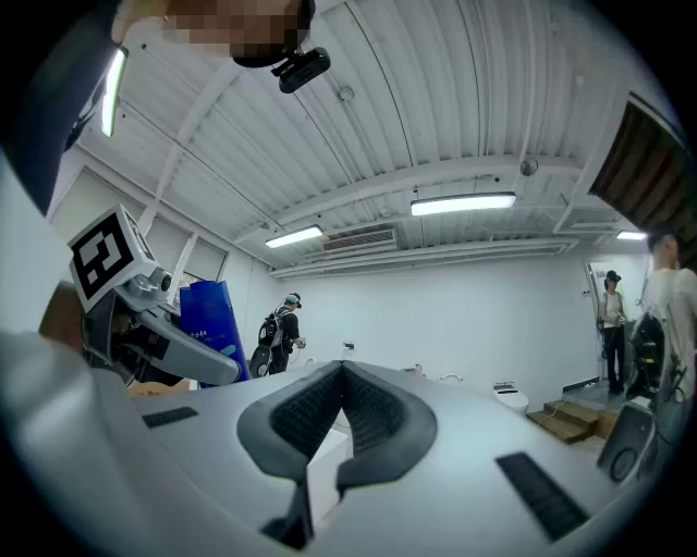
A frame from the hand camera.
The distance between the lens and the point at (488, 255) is 2.11 metres.
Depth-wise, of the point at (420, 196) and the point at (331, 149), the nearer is the point at (331, 149).
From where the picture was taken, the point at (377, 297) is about 2.90 metres away.
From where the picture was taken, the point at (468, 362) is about 1.89 metres away.
